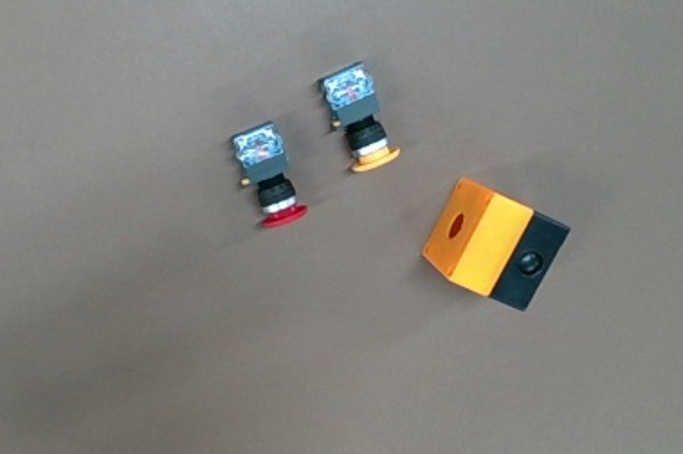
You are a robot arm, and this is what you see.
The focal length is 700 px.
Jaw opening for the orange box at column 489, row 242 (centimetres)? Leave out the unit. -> 9.1
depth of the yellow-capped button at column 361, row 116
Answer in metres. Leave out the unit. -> 0.523
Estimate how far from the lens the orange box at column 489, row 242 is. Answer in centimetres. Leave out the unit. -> 50.2
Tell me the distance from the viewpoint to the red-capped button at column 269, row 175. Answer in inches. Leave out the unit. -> 20.8
